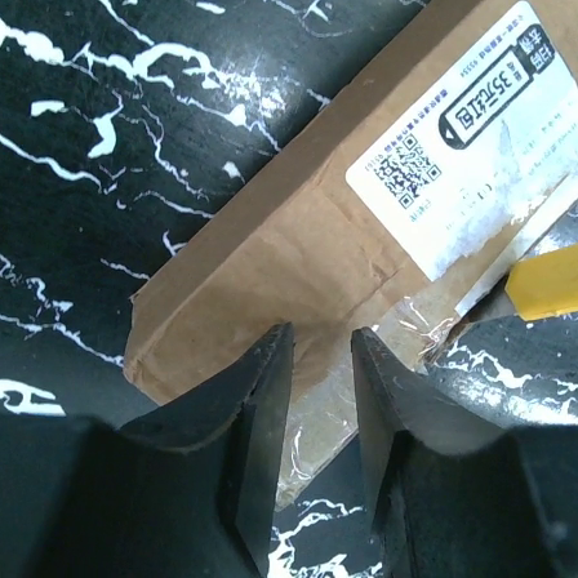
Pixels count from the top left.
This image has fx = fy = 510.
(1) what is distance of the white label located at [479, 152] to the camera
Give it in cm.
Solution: 15.1 cm.
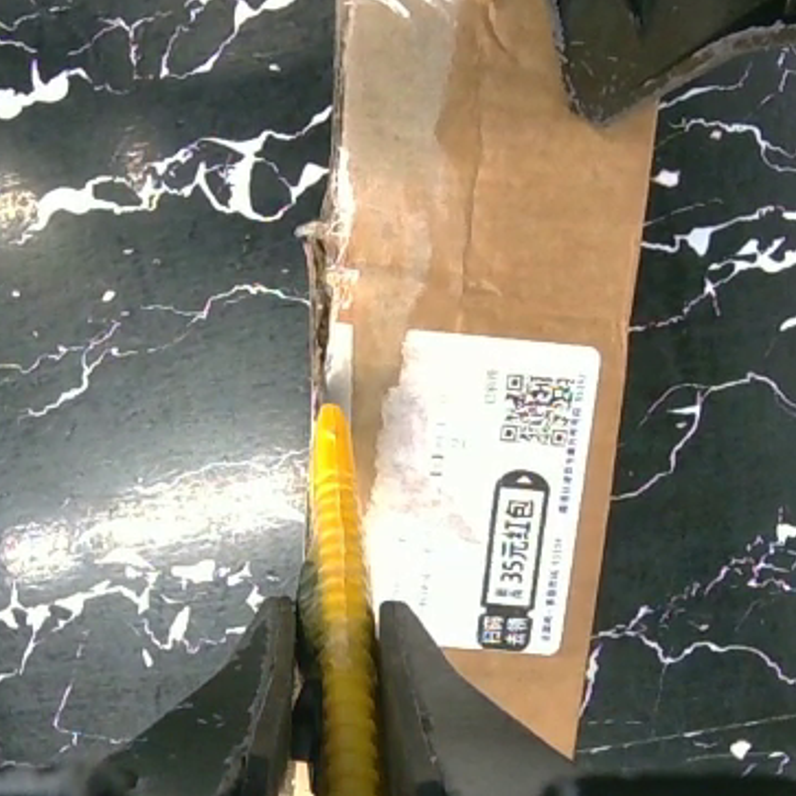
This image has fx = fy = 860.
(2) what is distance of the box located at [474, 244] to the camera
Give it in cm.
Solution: 19.5 cm.
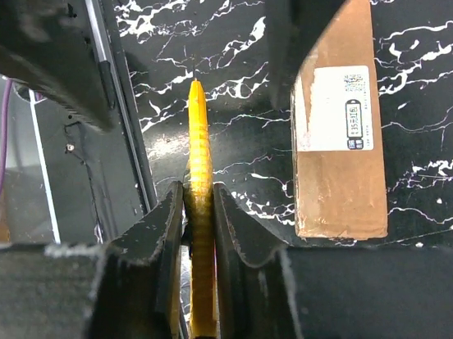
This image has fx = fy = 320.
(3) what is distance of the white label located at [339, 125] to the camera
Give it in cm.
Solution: 28.1 cm.
